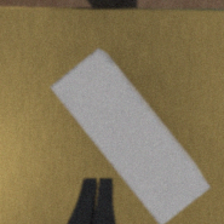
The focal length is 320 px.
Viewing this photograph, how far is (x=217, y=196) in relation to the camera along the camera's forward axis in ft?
0.895

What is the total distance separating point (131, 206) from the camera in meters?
0.281

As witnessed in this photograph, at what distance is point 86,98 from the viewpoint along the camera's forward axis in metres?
0.211

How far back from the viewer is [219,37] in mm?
257
